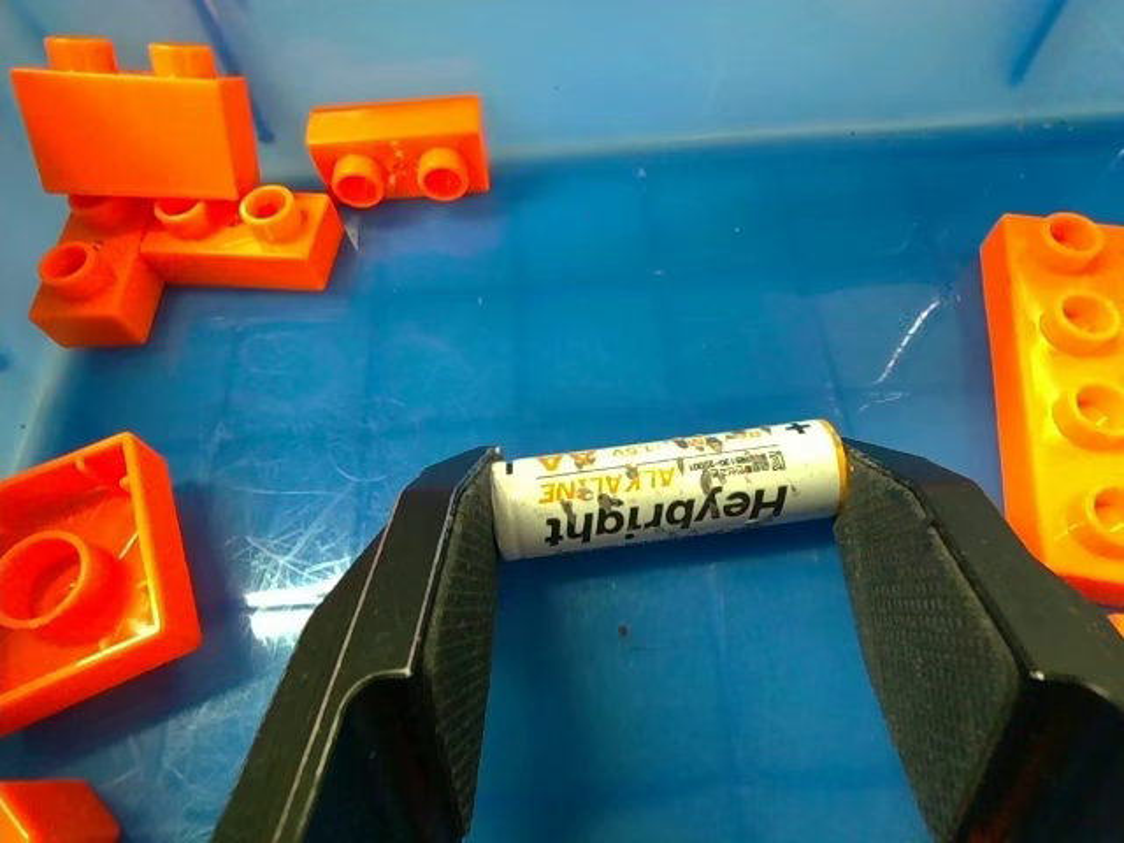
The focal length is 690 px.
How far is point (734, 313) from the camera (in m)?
0.12
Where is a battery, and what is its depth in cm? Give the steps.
Position in the image: (666, 489)
Endpoints: (493, 512), (843, 466)
Span in the image = √((843 − 493)² + (512 − 466)²) = 353 px
Physical span ≈ 4.8 cm
Distance = focal length × physical span ÷ span in the image = 690 × 4.8 ÷ 353 = 9.4 cm
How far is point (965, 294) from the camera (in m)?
0.12
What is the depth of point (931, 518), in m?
0.07
